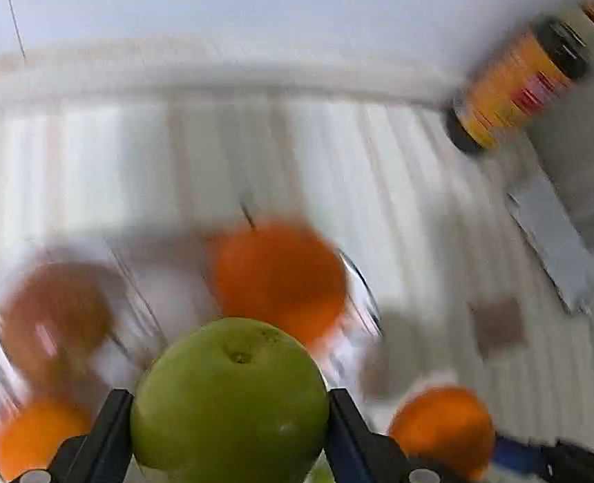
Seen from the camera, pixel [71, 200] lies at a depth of 26.7 centimetres.
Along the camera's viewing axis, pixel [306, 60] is 32.7 centimetres out.
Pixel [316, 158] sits 34.4 centimetres from the camera.
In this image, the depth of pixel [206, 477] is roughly 9.0 centimetres.
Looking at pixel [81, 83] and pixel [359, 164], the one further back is pixel [359, 164].
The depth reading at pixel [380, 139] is 37.5 centimetres.
